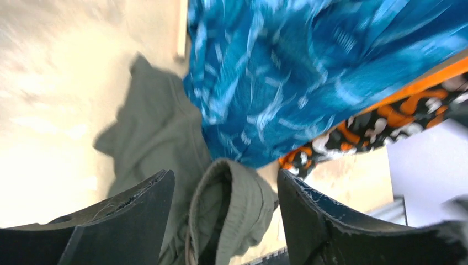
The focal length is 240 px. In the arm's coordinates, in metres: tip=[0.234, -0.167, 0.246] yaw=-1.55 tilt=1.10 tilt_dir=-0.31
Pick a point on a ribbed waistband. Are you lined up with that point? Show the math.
Ribbed waistband: pixel (234, 212)
Spot straight below the gripper: (146, 175)
Gap right in the picture ≈ 0.069 m
Gap up in the picture ≈ -0.040 m
Picture right, in the arm's axes = (cos(yaw), sin(yaw)) = (cos(-1.55), sin(-1.55)) = (0.021, -1.000)
Picture up, in the arm's axes = (-sin(yaw), cos(yaw)) = (1.000, 0.021)
Move = gap right × picture right + gap up × picture up = 0.069 × (0.021, -1.000) + (-0.040) × (1.000, 0.021) = (-0.039, -0.070) m
New position = tip + move = (0.234, -0.167) + (-0.039, -0.070) = (0.195, -0.237) m
Distance to move = √((-0.039)² + (-0.070)²) = 0.080 m
Lined up (within 0.02 m)? 0.080 ≥ 0.02, so no
